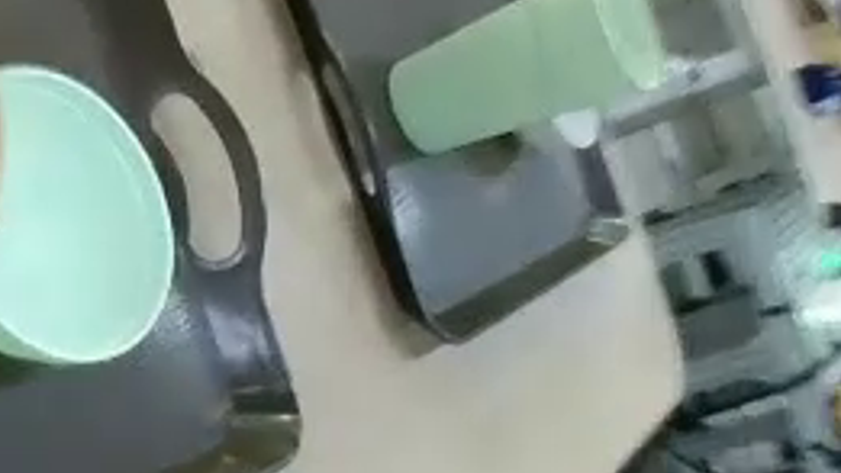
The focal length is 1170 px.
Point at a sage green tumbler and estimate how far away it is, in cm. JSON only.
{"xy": [571, 43], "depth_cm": 65.5}
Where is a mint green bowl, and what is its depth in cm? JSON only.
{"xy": [66, 268], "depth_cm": 44.3}
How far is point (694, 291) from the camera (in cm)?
302.1
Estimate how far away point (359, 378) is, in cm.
64.8
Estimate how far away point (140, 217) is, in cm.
46.7
